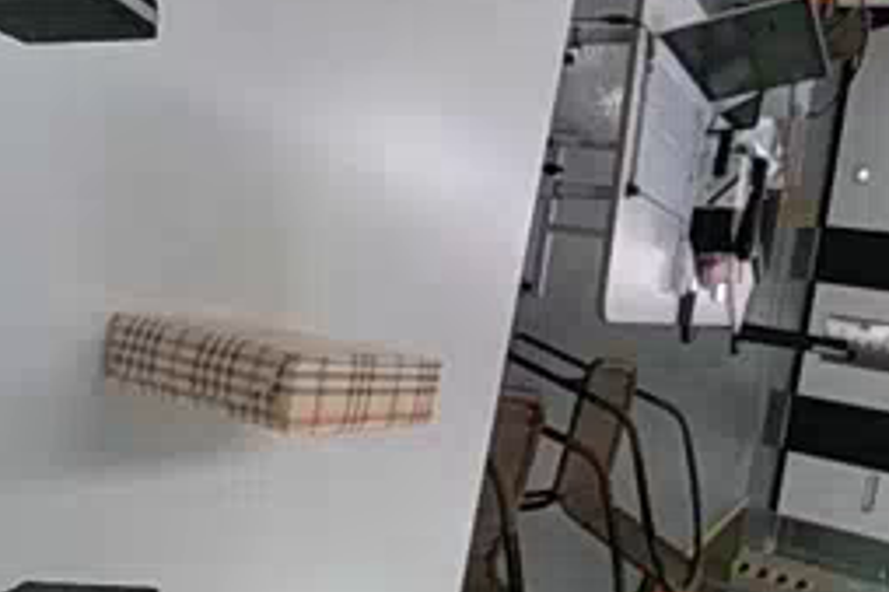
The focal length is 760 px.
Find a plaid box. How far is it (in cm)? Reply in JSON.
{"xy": [278, 376], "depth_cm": 27.4}
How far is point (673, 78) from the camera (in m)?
1.270
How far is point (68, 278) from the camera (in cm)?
29.6
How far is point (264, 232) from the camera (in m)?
0.386
